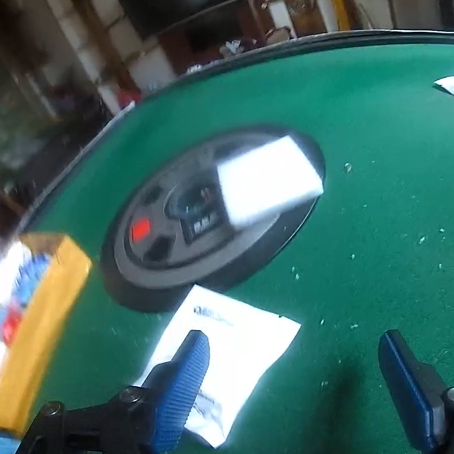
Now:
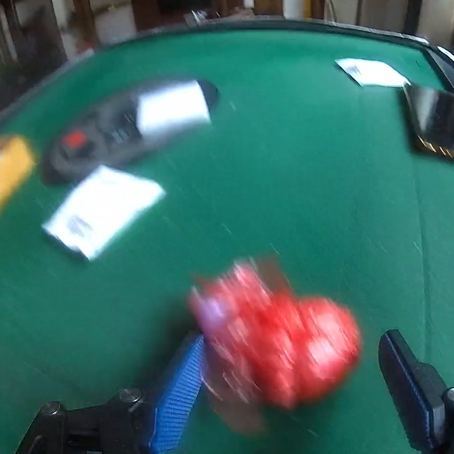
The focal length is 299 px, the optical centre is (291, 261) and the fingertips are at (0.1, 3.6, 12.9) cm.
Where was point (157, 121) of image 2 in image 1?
[249, 205]
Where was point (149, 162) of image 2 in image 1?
[256, 268]
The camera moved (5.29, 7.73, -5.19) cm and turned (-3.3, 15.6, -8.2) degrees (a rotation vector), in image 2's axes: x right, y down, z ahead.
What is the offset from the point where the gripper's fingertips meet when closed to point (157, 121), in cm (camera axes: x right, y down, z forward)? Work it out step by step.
Match in image 1: (249, 205)
Lens distortion: too large to triangulate
Depth by eye ≈ 25.2 cm
Right of the camera ≈ -13.3 cm
Down from the camera ≈ -14.0 cm
From the fingertips = (right, down, depth) - fingertips = (-13.3, -14.0, 25.2) - (0.1, 3.6, 12.9) = (-13.4, -17.6, 12.3) cm
Between the fingers? no
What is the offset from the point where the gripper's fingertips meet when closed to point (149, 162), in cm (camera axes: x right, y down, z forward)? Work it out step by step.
Match in image 1: (256, 268)
Lens distortion: too large to triangulate
Depth by eye ≈ 23.5 cm
Right of the camera ≈ -12.7 cm
Down from the camera ≈ -8.8 cm
From the fingertips = (right, down, depth) - fingertips = (-12.7, -8.8, 23.5) - (0.1, 3.6, 12.9) = (-12.8, -12.4, 10.6) cm
Between the fingers? no
